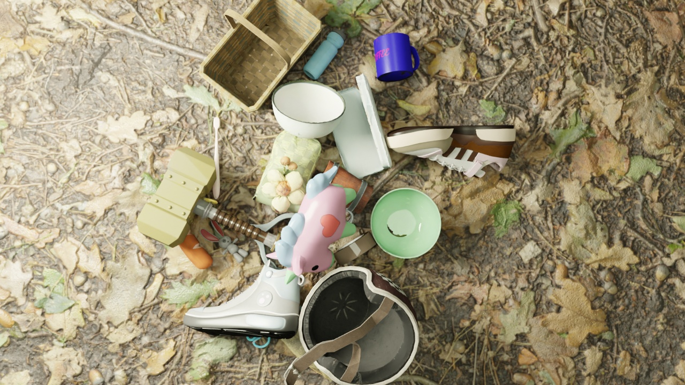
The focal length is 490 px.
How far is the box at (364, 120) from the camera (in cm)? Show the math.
Edge pixels: (356, 76), (384, 169)
True size: about 21.1 cm
Apparent size = sqrt((384 - 356)^2 + (169 - 76)^2) = 97 px
Depth = focal length * true size / apparent size = 490 * 21.1 / 97 = 106.6 cm
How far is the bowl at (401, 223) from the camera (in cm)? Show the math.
Edge pixels: (370, 223), (441, 223)
True size: about 15.5 cm
Apparent size = 441 - 370 = 71 px
Depth = focal length * true size / apparent size = 490 * 15.5 / 71 = 107.0 cm
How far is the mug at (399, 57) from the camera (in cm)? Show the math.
Edge pixels: (396, 32), (396, 81)
True size: about 10.9 cm
Apparent size = 81 - 32 = 49 px
Depth = focal length * true size / apparent size = 490 * 10.9 / 49 = 109.0 cm
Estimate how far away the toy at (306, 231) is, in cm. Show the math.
Edge pixels: (341, 185), (286, 283)
True size: about 22.2 cm
Apparent size = sqrt((341 - 286)^2 + (283 - 185)^2) = 112 px
Depth = focal length * true size / apparent size = 490 * 22.2 / 112 = 97.1 cm
